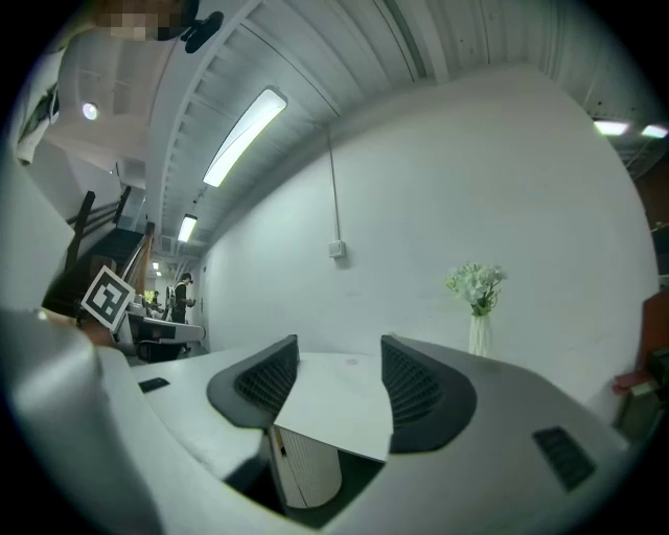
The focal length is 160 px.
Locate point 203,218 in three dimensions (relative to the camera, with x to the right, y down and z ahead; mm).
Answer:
(-2665, -905, 2542)

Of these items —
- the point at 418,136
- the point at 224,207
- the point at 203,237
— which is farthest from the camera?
the point at 203,237

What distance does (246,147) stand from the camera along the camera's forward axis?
1008 millimetres

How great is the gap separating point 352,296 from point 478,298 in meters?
0.600

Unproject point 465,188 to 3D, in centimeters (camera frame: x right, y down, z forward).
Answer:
(58.5, -34.4, 55.9)

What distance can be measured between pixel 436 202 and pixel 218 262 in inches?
123.97

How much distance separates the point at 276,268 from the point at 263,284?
0.795 ft

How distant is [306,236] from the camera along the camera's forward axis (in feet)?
3.618

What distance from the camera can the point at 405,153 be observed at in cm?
74.3

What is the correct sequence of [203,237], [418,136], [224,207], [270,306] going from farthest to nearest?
[203,237]
[224,207]
[270,306]
[418,136]

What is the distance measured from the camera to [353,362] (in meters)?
0.663

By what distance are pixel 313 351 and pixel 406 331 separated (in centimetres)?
60.5

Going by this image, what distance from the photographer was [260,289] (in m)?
1.397

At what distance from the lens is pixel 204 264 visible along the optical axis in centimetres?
338.8

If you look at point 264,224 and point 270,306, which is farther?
point 264,224

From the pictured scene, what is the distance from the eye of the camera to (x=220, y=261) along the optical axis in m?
2.393

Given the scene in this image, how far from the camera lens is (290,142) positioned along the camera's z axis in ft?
4.470

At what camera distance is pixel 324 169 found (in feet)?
3.600

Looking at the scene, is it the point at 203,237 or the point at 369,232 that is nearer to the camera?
the point at 369,232

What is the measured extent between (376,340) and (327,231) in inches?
27.17

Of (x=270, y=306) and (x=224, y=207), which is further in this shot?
(x=224, y=207)

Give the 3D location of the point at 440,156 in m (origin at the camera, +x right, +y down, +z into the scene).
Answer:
(0.530, -0.553, 0.629)

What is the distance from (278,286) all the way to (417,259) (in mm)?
1029
